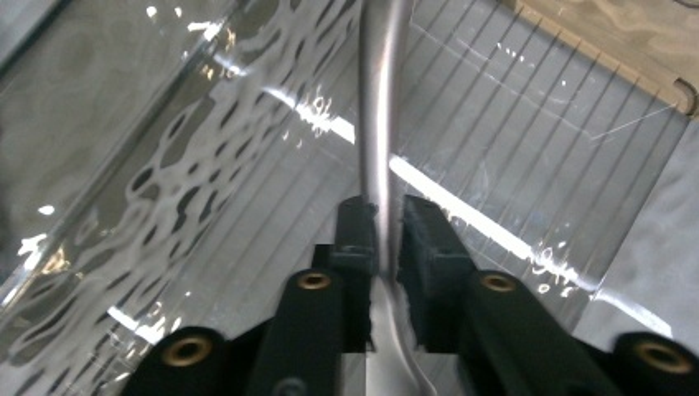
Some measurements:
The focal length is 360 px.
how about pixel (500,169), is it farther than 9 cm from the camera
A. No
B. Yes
B
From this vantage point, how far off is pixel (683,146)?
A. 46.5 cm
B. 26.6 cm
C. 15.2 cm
C
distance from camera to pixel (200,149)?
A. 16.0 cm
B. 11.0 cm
B
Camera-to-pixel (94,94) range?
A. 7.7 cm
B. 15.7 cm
B
